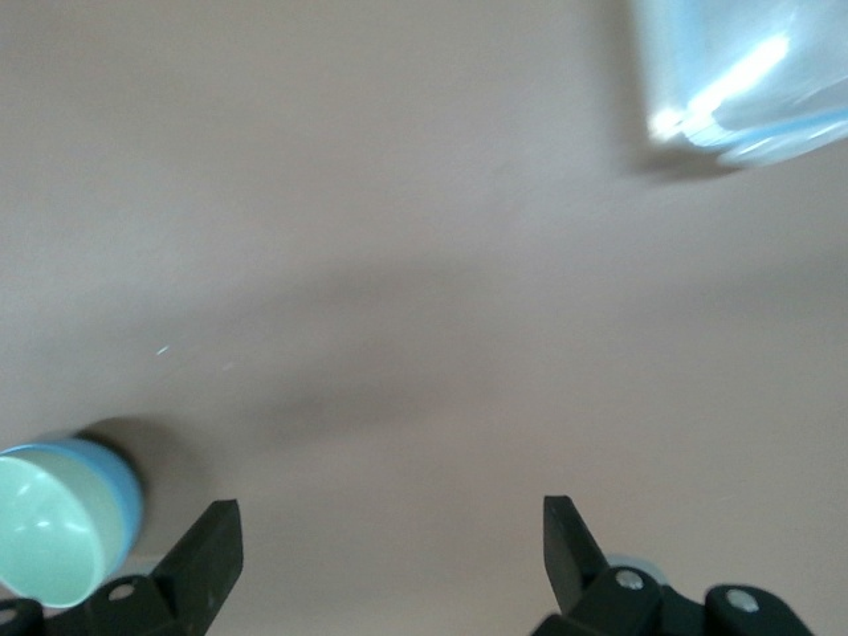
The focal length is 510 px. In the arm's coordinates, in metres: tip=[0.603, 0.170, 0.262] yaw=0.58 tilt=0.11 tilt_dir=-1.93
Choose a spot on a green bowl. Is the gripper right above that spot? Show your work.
Green bowl: at (48, 537)
Spot straight below the gripper: (438, 334)
Error right in the image: about -0.303 m
Error up in the image: about -0.146 m
Image right, in the arm's axes = (cos(yaw), sin(yaw)) = (cos(0.58), sin(0.58)) = (0.836, 0.548)
Image up, in the arm's axes = (-sin(yaw), cos(yaw)) = (-0.548, 0.836)
Move = error right * image right + error up * image up = -0.303 * (0.836, 0.548) + (-0.146) * (-0.548, 0.836) = (-0.173, -0.288) m
Target = tip + move = (0.603, 0.170) + (-0.173, -0.288) = (0.430, -0.118) m
Length of the move = sqrt((-0.173)^2 + (-0.288)^2) = 0.336 m
Lined up (within 0.02 m)? 0.336 >= 0.02, so no
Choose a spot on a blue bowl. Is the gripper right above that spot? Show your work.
Blue bowl: at (122, 501)
Spot straight below the gripper: (438, 334)
Error right in the image: about -0.248 m
Error up in the image: about -0.122 m
Image right, in the arm's axes = (cos(yaw), sin(yaw)) = (cos(0.58), sin(0.58)) = (0.836, 0.548)
Image up, in the arm's axes = (-sin(yaw), cos(yaw)) = (-0.548, 0.836)
Move = error right * image right + error up * image up = -0.248 * (0.836, 0.548) + (-0.122) * (-0.548, 0.836) = (-0.140, -0.238) m
Target = tip + move = (0.603, 0.170) + (-0.140, -0.238) = (0.463, -0.068) m
Length of the move = sqrt((-0.140)^2 + (-0.238)^2) = 0.276 m
Lined up (within 0.02 m)? 0.276 >= 0.02, so no
